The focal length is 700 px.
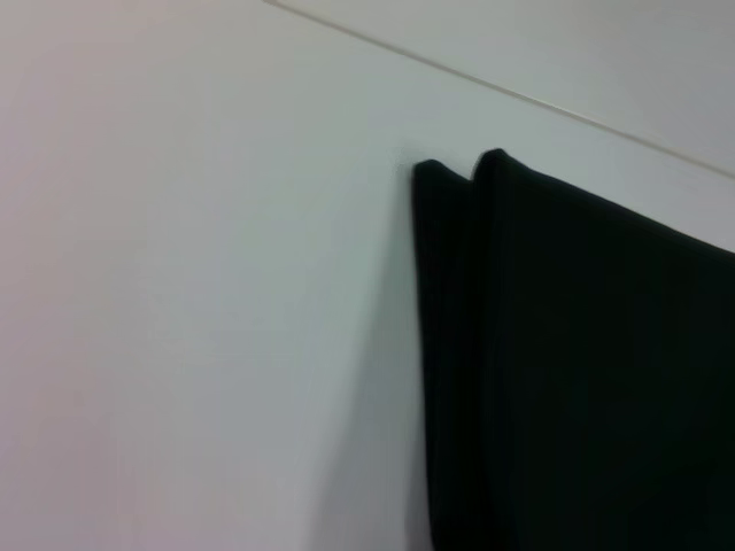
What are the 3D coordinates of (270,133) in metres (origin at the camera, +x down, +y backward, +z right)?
(-0.060, -0.286, -0.036)

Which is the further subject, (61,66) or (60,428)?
(61,66)

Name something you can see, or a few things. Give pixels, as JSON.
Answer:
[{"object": "shirt", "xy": [596, 378]}]

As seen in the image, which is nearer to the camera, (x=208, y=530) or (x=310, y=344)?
(x=208, y=530)

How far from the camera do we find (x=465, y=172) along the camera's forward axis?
326mm

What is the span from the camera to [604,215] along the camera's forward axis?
33.2 centimetres

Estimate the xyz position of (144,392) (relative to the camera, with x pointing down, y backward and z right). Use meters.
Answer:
(0.032, -0.203, -0.062)

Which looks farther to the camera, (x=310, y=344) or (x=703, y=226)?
(x=703, y=226)

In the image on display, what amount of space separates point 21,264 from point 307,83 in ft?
0.509

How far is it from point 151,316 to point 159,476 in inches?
2.00

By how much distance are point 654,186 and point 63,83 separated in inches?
11.90

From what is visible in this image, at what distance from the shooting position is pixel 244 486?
0.200m

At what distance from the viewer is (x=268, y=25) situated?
32.5 cm

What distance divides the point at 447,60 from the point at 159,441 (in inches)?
10.25

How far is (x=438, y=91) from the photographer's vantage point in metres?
0.355

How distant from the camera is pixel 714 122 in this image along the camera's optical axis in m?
0.471

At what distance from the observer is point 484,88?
1.227 ft

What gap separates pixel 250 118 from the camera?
28.6 cm
